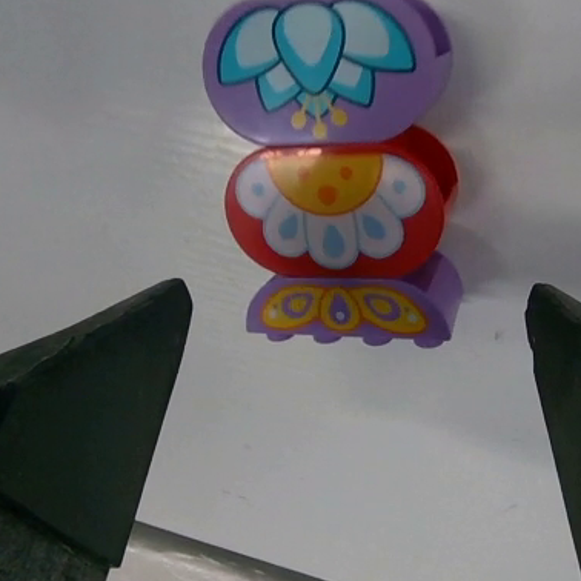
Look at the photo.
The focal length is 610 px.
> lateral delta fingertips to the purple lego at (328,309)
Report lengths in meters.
0.009 meters left
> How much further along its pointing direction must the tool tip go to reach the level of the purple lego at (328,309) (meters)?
0.010 meters
